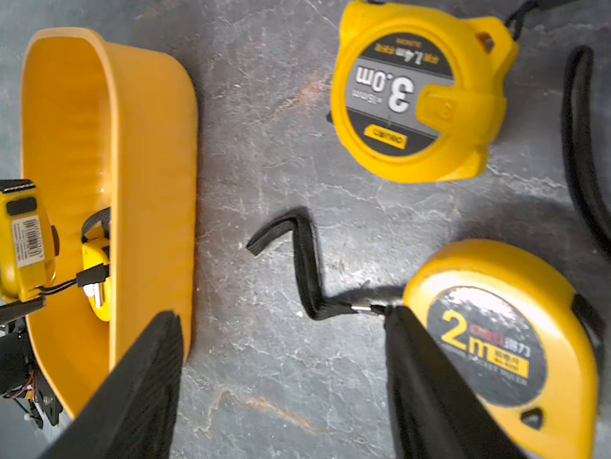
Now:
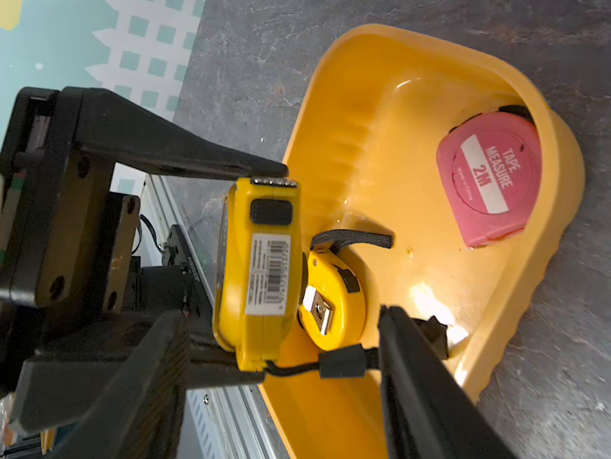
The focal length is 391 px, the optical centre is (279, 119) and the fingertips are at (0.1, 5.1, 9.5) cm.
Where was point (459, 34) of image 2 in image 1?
[130, 22]
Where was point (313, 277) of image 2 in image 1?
[86, 261]
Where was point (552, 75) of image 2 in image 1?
[174, 32]
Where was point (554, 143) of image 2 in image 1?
[109, 72]
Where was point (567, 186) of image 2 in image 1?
[141, 100]
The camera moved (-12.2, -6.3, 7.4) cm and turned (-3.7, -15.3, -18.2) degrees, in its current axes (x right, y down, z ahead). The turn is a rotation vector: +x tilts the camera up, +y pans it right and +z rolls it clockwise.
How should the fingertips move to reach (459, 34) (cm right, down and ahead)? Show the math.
Match in image 1: (130, 22)
Lens distortion: small
Without the rotation = (130, 22) rotated by (3.7, 15.3, 18.2) degrees = (277, -24)
Disparity in x = 277 − 459 = -182 px
Pixels from centre = 277 − 279 = -2 px
Depth = (focal length × move right − pixels from centre × move ahead) / disparity = (391 × (-12.2) − (-2) × 7.4) / (-182) = (-4770.2 − (-14.8)) / (-182) = -4755.4 / (-182) = 26.1 cm
Right of the camera ≈ 12.1 cm
Down from the camera ≈ -5.3 cm
Offset = (right, down, depth) − fingertips = (12.1, -5.3, 26.1) − (0.1, 5.1, 9.5) = (12.0, -10.4, 16.6) cm
Between the fingers? no
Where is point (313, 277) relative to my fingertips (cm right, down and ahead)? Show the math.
Match in image 1: (86, 261)
Lens distortion: small
Without the rotation = (86, 261) rotated by (3.7, 15.3, 18.2) degrees = (178, 177)
Disparity in x = 178 − 313 = -135 px
Pixels from centre = 178 − 279 = -101 px
Depth = (focal length × move right − pixels from centre × move ahead) / disparity = (391 × (-12.2) − (-101) × 7.4) / (-135) = (-4770.2 − (-747.4)) / (-135) = -4022.8 / (-135) = 29.8 cm
Right of the camera ≈ 2.6 cm
Down from the camera ≈ 11.2 cm
Offset = (right, down, depth) − fingertips = (2.6, 11.2, 29.8) − (0.1, 5.1, 9.5) = (2.5, 6.1, 20.3) cm
Between the fingers? no
